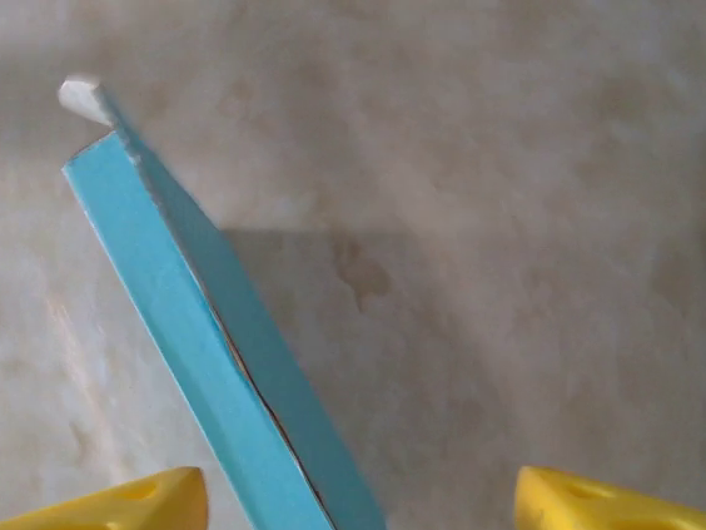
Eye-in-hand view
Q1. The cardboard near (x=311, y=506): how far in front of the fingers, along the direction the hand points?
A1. 4.6 centimeters

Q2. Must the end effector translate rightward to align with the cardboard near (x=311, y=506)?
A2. No

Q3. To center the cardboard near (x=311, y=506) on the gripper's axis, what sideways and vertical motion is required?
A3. Left 1.6 centimeters, down 5.5 centimeters

